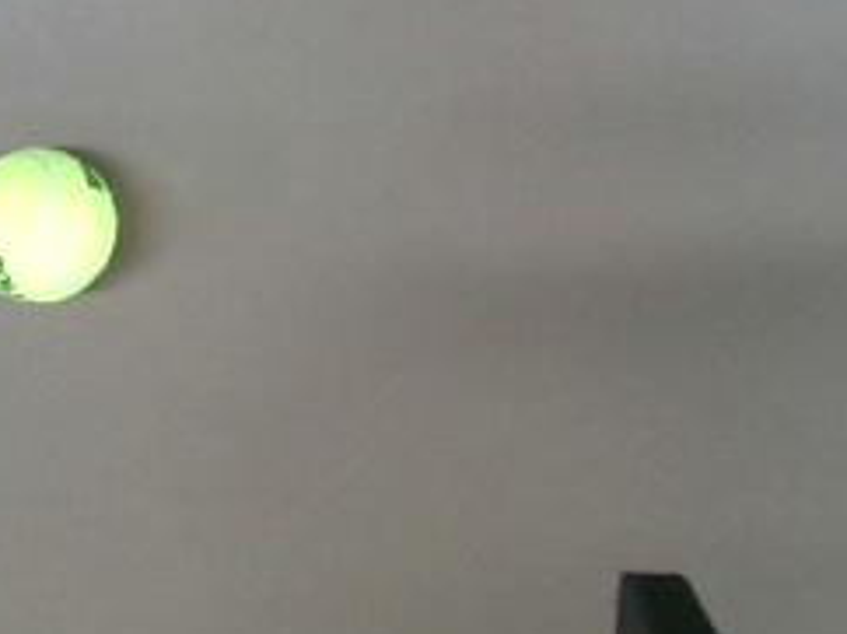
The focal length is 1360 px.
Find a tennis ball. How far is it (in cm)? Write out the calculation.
Location: (36, 218)
Endpoints: (38, 148), (38, 302)
Size in the image = 302 - 148 = 154 px
Physical size ≈ 6.7 cm
Distance from the camera = focal length * physical size / size in the image = 1360 * 6.7 / 154 = 59.2 cm
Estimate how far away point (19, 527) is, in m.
0.65
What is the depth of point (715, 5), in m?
0.62
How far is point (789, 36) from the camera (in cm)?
62.3
